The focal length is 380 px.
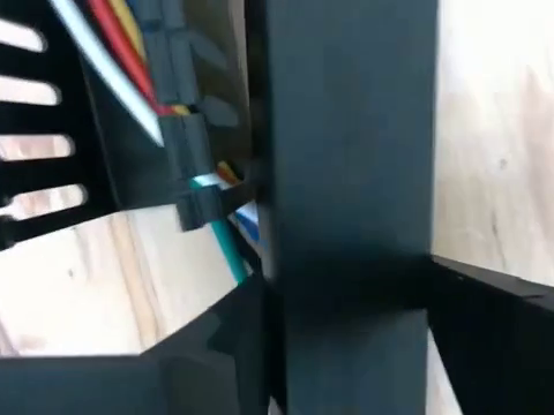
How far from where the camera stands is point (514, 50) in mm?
88

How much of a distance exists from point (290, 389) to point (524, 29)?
4.05 inches

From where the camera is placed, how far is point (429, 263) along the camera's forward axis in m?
0.086

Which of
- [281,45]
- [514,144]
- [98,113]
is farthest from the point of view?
[98,113]

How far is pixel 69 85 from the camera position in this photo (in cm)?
10.5

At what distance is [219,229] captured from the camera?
11.0 centimetres

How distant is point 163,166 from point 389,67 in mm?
70

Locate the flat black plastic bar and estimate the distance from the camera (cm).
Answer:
(339, 173), 7.7 cm

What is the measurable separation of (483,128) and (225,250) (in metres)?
0.078

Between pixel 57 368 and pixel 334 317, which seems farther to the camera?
pixel 334 317

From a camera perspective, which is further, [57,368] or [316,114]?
[316,114]

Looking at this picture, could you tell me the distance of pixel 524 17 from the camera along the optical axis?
0.086m

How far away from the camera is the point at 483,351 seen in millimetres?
70

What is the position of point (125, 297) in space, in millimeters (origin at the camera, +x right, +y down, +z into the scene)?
(-49, 29, 125)

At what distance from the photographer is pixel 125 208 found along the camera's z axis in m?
0.118

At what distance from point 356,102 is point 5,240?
3.12 inches

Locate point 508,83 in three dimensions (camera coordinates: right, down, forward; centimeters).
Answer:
(5.8, -3.1, 8.9)

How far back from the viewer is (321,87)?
73mm
